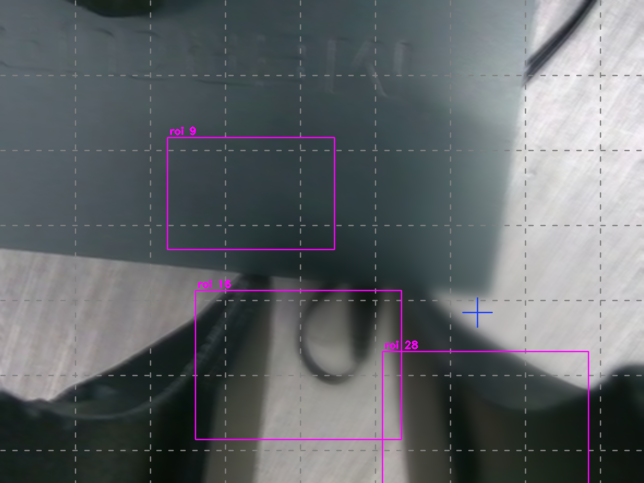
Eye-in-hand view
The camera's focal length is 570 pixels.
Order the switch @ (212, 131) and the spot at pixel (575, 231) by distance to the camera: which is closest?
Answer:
switch @ (212, 131)
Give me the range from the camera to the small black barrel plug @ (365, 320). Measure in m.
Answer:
0.144
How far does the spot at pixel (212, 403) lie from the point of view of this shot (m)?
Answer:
0.080
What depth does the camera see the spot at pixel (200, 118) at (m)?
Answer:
0.123
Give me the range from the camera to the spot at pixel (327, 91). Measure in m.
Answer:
0.118
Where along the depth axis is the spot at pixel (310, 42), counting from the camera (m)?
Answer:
0.116
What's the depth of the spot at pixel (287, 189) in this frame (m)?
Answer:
0.126
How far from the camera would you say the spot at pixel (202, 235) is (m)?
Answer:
0.132
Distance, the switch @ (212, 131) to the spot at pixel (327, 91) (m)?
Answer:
0.027
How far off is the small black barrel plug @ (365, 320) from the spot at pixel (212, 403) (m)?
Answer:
0.070
